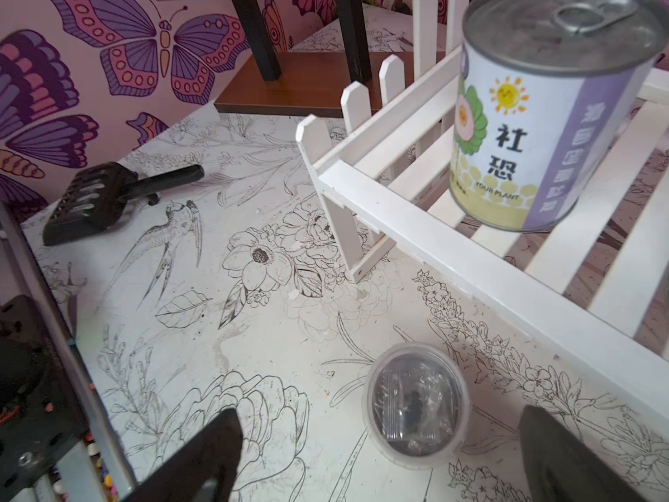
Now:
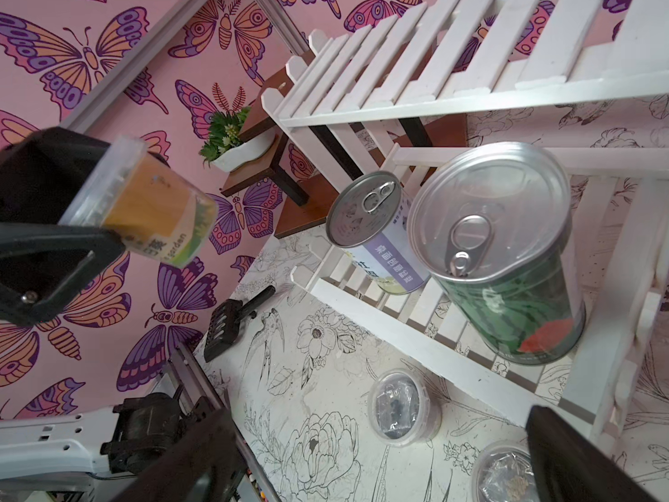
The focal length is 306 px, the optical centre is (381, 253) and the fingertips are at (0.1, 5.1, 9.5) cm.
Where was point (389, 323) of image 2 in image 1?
[495, 269]
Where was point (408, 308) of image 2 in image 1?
[521, 256]
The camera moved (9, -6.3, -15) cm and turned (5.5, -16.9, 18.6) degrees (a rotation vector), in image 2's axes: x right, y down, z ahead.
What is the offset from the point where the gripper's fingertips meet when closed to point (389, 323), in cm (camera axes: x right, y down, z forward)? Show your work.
Same point in image 1: (495, 269)
Lens distortion: small
Corrected for the turn = (495, 269) rotated by (-5.5, 16.9, -18.6) degrees = (618, 243)
Parallax in x = 618 − 389 = 229 px
Pixels from centre = 618 − 381 = 237 px
Depth = (focal length × move right − pixels from centre × move ahead) / parallax = (306 × 9 − 237 × (-15)) / 229 = (2754 − (-3555)) / 229 = 6309 / 229 = 27.6 cm
Right of the camera ≈ 0.7 cm
Down from the camera ≈ 5.9 cm
From the fingertips = (right, down, depth) − fingertips = (0.7, 5.9, 27.6) − (0.1, 5.1, 9.5) = (0.6, 0.8, 18.1) cm
Between the fingers? no
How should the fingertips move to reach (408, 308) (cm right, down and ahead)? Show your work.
Same point in image 1: (521, 256)
Lens distortion: small
Corrected for the turn = (521, 256) rotated by (-5.5, 16.9, -18.6) degrees = (646, 218)
Parallax in x = 646 − 408 = 238 px
Pixels from centre = 646 − 381 = 265 px
Depth = (focal length × move right − pixels from centre × move ahead) / parallax = (306 × 9 − 265 × (-15)) / 238 = (2754 − (-3975)) / 238 = 6729 / 238 = 28.3 cm
Right of the camera ≈ 2.5 cm
Down from the camera ≈ 4.8 cm
From the fingertips = (right, down, depth) − fingertips = (2.5, 4.8, 28.3) − (0.1, 5.1, 9.5) = (2.4, -0.3, 18.8) cm
Between the fingers? no
